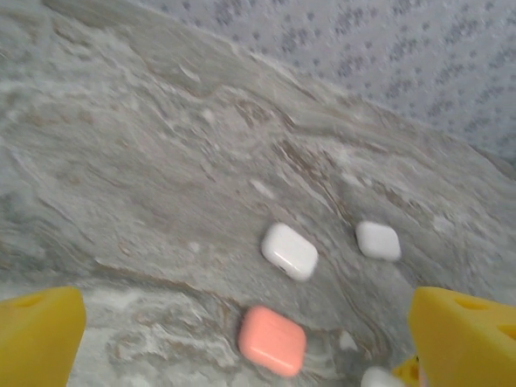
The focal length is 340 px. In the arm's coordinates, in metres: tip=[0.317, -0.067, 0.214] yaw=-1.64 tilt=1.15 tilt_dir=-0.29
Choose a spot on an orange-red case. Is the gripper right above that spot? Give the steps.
Orange-red case: pixel (273, 341)
Going straight down, the gripper lands at: (117, 385)
Offset right in the picture: about 0.115 m
Offset up in the picture: about 0.037 m
Picture right, in the arm's axes = (cos(yaw), sin(yaw)) = (cos(-1.64), sin(-1.64)) = (-0.069, -0.998)
Picture up, in the arm's axes = (-sin(yaw), cos(yaw)) = (0.998, -0.069)
Move = offset right * picture right + offset up * picture up = 0.115 * (-0.069, -0.998) + 0.037 * (0.998, -0.069) = (0.029, -0.117) m
Goal = tip + move = (0.317, -0.067) + (0.029, -0.117) = (0.346, -0.184) m
Distance to move = sqrt(0.029^2 + (-0.117)^2) = 0.121 m
Lined up (within 0.02 m)? 0.121 >= 0.02, so no
